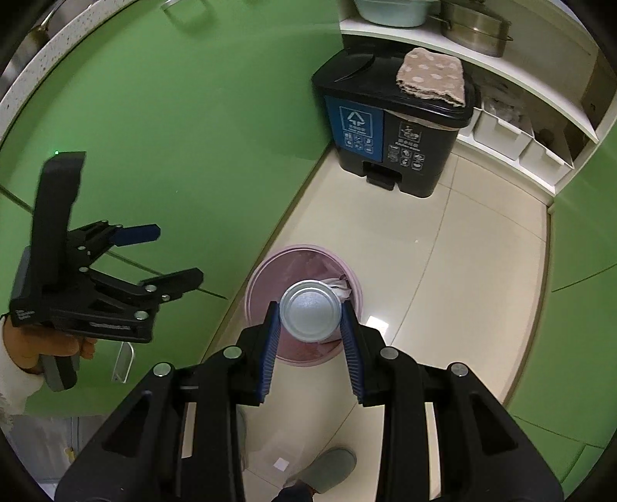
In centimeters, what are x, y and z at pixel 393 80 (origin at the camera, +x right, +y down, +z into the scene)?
(20.0, -39.5, 42.6)

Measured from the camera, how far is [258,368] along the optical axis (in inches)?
2.86

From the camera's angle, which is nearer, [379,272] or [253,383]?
[253,383]

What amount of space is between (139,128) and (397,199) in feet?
2.386

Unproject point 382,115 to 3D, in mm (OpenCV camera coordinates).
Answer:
(178, -322, 484)

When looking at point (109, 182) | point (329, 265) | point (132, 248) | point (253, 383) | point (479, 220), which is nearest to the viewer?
point (253, 383)

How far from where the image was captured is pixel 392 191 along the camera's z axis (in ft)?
2.459

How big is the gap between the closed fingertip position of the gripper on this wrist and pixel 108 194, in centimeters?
32.1

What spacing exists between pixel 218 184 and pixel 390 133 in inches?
17.03

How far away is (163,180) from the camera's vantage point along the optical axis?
1.050 feet

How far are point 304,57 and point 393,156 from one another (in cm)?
36.5

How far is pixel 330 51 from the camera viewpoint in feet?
1.683

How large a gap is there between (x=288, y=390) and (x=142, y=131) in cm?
69.4

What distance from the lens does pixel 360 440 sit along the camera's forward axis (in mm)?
504

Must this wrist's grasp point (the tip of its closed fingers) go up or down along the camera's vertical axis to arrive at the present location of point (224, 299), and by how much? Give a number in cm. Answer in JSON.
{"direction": "down", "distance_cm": 10.2}

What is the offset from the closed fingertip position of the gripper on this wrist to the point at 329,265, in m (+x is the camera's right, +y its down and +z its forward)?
(0.043, -0.004, 0.366)

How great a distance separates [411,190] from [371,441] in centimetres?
78.1

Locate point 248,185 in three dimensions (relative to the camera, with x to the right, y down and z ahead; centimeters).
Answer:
(-13.8, -15.0, 52.7)

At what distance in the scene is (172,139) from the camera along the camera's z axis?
300mm

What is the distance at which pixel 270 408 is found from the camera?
23.11 inches

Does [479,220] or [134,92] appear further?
[479,220]

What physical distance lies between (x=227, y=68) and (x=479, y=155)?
874mm

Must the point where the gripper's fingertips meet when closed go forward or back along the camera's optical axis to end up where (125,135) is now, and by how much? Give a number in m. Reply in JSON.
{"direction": "forward", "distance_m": 0.094}

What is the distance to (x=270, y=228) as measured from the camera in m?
0.705

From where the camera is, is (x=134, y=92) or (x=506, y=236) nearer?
(x=134, y=92)

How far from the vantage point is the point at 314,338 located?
0.118 m

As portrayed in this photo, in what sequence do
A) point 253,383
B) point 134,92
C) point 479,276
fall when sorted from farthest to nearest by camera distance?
point 479,276, point 134,92, point 253,383
